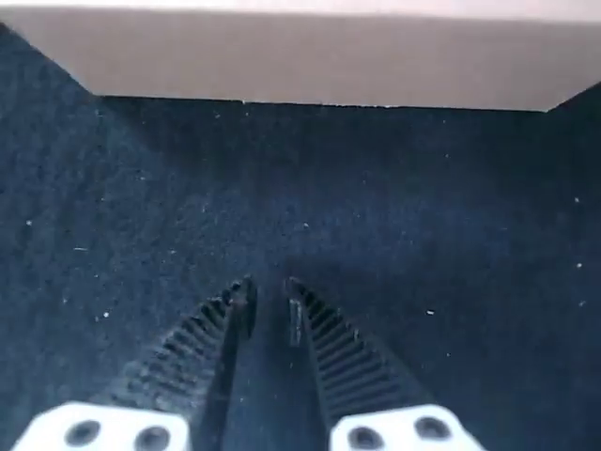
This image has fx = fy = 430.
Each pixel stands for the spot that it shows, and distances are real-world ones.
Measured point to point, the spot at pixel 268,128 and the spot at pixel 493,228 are 8.8 centimeters apart.
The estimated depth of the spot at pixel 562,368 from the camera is 14.8 centimeters.
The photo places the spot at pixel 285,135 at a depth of 15.3 centimeters.
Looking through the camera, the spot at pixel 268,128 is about 15.3 centimeters away.
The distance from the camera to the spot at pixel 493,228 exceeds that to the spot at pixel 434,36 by 4.0 centimeters.
